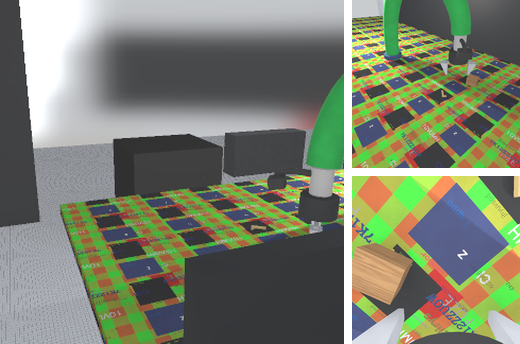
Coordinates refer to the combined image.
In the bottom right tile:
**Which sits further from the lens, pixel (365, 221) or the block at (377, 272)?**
pixel (365, 221)

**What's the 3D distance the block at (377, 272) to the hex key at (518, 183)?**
around 129 mm

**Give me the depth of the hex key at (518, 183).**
around 104 mm

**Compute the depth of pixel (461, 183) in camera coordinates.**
around 111 mm

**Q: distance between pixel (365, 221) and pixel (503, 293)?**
around 151 mm

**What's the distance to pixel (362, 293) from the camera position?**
around 138 mm

